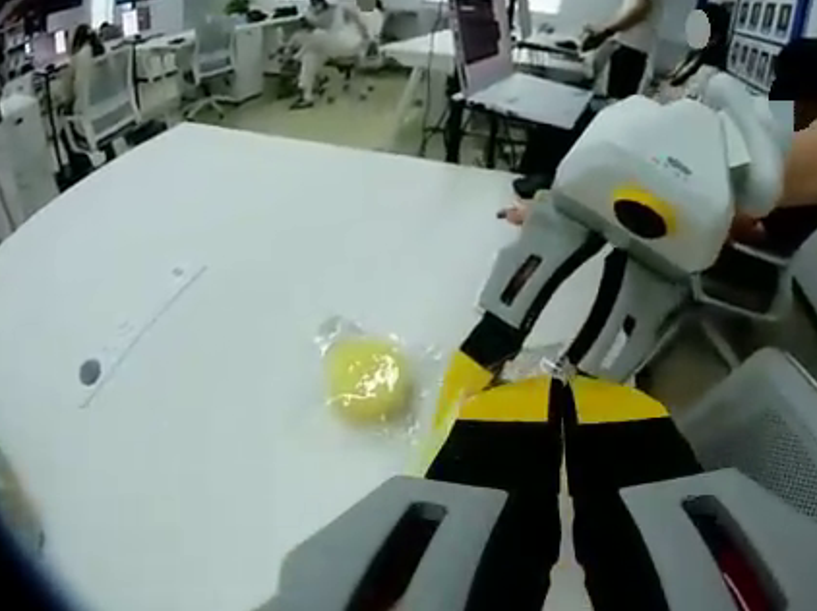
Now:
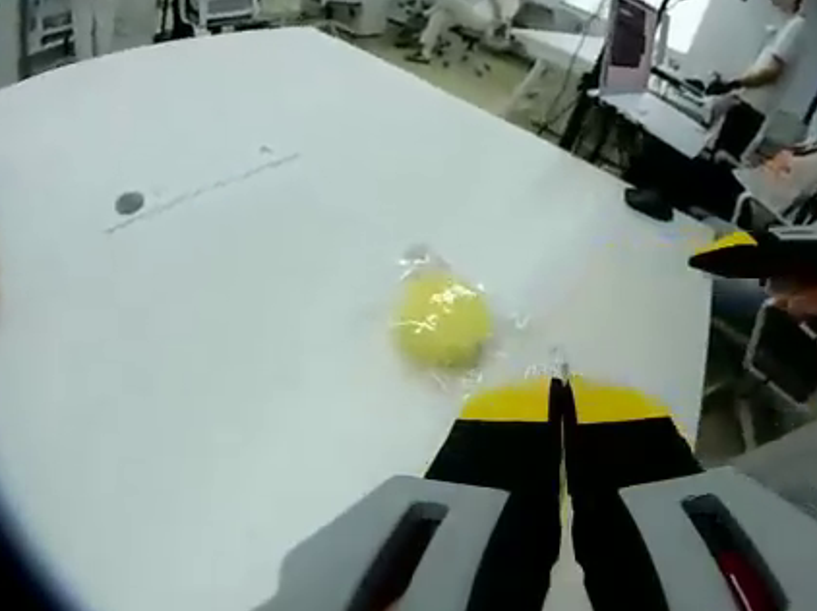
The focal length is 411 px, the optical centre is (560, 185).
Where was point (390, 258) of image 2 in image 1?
[310, 335]
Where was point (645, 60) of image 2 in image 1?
[504, 44]
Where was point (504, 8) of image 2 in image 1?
[369, 27]
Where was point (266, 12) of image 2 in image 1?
[147, 111]
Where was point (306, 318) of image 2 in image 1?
[262, 417]
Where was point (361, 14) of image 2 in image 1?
[235, 80]
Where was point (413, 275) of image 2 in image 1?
[331, 348]
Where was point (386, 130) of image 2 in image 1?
[276, 207]
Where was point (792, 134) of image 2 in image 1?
[683, 58]
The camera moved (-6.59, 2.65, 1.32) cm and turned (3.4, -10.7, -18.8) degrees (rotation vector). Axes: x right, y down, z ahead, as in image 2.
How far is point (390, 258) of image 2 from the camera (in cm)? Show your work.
Match in image 1: (310, 335)
Lens distortion: too large to triangulate
Depth ~ 39.2 cm
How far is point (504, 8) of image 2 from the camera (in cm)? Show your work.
Match in image 1: (369, 27)
Lens distortion: too large to triangulate
Depth ~ 375.2 cm
